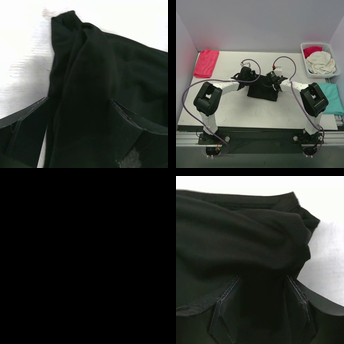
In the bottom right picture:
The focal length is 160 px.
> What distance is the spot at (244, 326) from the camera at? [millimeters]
About 151 mm
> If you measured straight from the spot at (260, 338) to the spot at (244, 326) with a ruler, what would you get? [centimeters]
About 2 cm
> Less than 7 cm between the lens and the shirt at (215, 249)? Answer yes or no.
No
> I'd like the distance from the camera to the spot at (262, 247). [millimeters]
About 134 mm
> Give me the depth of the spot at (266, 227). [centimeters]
About 13 cm
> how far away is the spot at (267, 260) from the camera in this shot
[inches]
About 5 in
